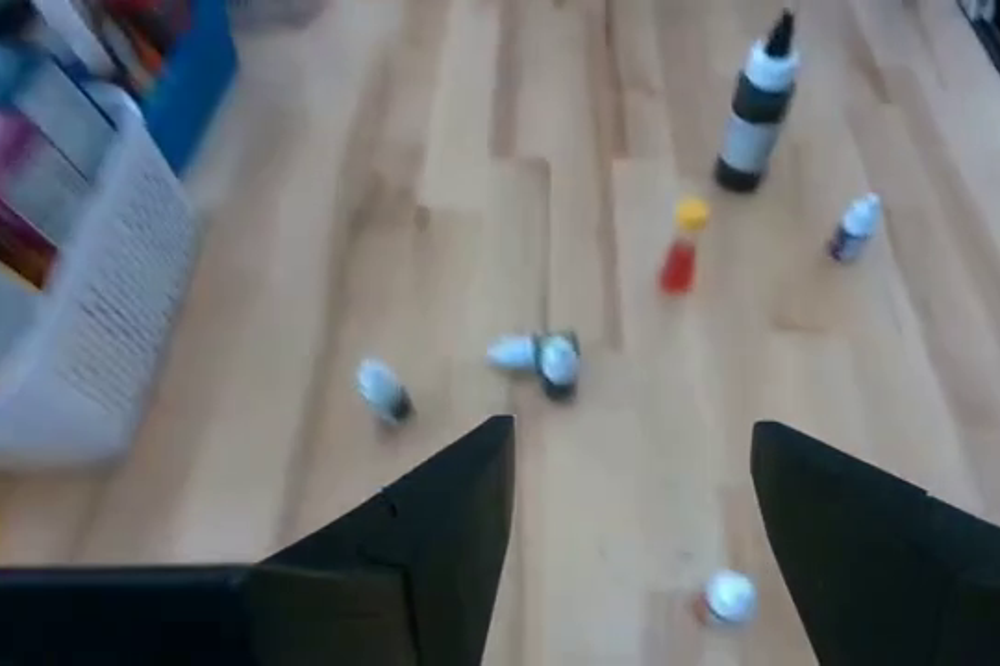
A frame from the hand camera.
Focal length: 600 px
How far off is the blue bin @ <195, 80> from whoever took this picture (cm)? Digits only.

40.3

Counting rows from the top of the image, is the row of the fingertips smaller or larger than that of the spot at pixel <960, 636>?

smaller

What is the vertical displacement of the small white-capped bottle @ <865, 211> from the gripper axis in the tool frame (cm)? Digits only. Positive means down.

-0.6

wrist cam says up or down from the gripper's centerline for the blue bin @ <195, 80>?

up

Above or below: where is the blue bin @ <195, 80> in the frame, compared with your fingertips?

above

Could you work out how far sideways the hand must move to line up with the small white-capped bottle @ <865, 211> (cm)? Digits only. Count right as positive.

15.5

